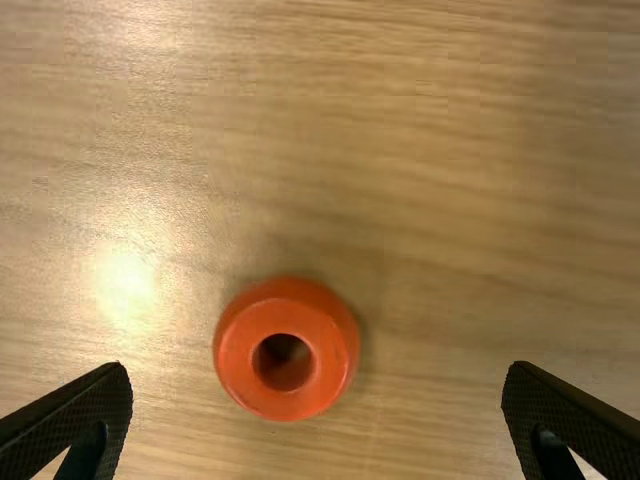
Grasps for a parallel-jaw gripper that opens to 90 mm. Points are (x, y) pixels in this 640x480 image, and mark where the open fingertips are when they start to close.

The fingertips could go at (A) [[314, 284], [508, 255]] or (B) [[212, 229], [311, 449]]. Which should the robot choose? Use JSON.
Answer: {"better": "B", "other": "finger_hits_object"}

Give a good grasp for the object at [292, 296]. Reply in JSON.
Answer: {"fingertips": [[188, 309], [389, 360]]}

